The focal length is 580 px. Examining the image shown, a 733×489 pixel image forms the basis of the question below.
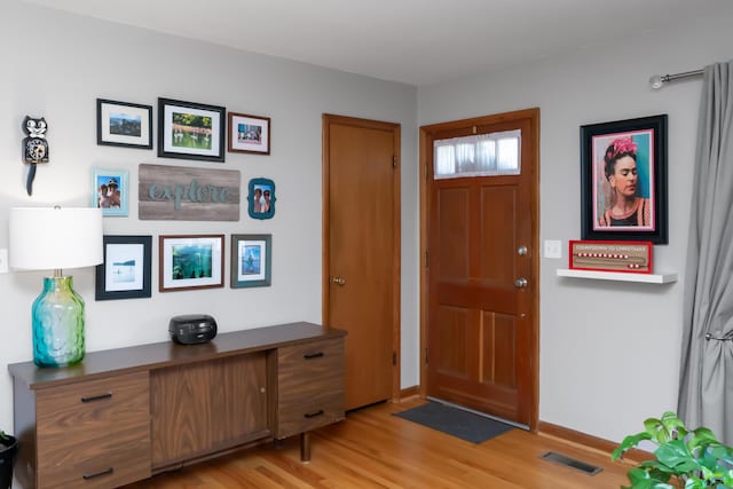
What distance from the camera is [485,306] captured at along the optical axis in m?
4.09

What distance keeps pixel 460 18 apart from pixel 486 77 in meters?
1.12

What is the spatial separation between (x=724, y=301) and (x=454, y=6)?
6.35 feet

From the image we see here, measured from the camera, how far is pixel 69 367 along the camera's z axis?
2.64 m

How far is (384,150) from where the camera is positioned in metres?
4.30

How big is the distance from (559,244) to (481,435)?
131cm

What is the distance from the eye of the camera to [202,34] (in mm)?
3246

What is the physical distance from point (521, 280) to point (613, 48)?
150cm

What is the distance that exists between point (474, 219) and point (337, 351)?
140 centimetres

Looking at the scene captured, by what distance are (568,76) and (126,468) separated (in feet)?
10.6

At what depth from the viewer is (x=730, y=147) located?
2.81 metres

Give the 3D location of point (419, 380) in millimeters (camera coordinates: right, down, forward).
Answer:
(415, 1061, 4547)

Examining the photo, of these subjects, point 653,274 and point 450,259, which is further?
point 450,259

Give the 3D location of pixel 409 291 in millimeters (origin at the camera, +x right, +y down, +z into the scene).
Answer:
(330, 360, 4484)

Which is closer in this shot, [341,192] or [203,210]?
[203,210]

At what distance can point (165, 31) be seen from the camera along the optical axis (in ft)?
10.4

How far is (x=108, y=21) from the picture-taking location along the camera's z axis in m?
3.00

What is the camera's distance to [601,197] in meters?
3.41

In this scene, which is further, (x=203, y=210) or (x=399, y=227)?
(x=399, y=227)

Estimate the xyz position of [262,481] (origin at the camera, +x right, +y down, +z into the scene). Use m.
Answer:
(-0.55, 1.25, 3.08)

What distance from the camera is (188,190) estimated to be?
330 centimetres
